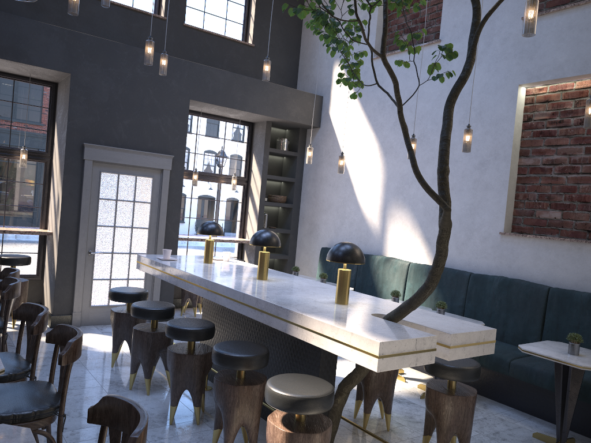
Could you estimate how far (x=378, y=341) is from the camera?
2.49m

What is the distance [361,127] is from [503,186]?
2.50 m

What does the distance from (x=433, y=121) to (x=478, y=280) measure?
2.07 meters

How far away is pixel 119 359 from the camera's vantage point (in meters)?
5.14

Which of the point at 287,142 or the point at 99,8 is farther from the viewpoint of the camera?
the point at 287,142

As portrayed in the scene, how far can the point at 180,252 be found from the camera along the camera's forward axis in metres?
7.77

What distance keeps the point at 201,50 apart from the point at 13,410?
624 centimetres

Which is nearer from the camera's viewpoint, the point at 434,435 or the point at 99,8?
the point at 434,435

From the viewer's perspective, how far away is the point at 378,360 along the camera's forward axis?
8.14 feet

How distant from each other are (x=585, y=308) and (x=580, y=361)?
1.16 metres

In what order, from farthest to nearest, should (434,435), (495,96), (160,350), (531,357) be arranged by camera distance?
(495,96) > (531,357) > (160,350) > (434,435)

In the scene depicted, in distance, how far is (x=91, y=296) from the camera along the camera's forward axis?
630 cm

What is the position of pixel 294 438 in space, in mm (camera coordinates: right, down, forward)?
(-7, 1066, 2569)

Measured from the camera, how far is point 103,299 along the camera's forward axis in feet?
21.0

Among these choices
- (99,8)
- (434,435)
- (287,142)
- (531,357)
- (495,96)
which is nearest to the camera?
(434,435)

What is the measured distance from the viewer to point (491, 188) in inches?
223

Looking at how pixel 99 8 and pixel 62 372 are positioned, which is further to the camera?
pixel 99 8

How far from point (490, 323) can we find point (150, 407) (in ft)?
11.4

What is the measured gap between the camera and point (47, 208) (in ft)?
21.7

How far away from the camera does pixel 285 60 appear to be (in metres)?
8.59

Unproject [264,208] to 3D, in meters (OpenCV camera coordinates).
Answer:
(-0.50, -0.28, 8.10)

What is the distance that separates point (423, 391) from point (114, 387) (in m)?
2.87

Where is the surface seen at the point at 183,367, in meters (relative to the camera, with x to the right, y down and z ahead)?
(-0.81, 1.03, 3.71)
